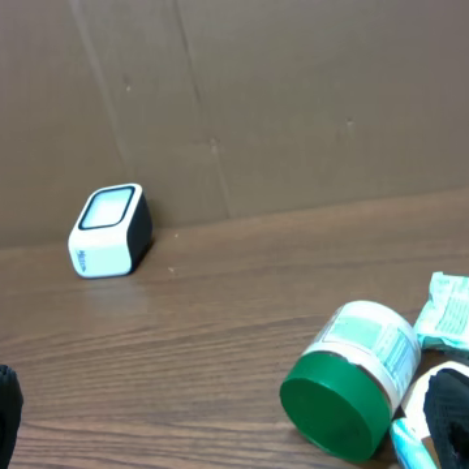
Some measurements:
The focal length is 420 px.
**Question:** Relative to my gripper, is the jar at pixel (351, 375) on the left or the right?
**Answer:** right

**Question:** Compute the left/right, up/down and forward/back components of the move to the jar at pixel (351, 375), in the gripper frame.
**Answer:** right 7.2 cm, down 10.7 cm and forward 11.8 cm

